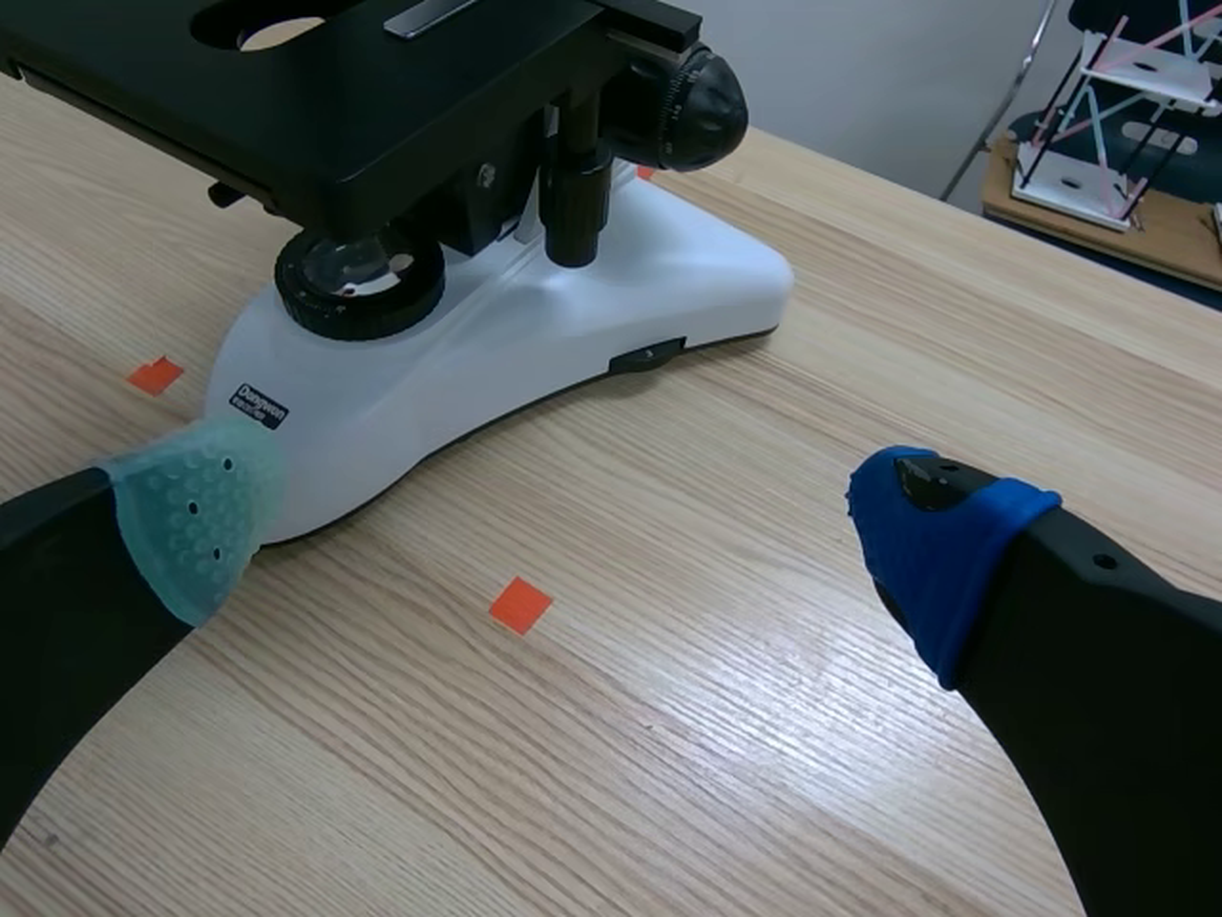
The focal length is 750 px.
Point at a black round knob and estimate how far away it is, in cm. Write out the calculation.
Location: (673, 115)
Edges: (604, 127), (742, 98)
Size in pixels = sqrt((742 - 604)**2 + (127 - 98)**2) = 141 px
Physical size ~ 5.2 cm
Depth = focal length * physical size / size in pixels = 750 * 5.2 / 141 = 27.7 cm
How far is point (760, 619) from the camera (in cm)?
31.5
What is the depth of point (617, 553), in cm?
32.7
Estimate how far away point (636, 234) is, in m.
0.360
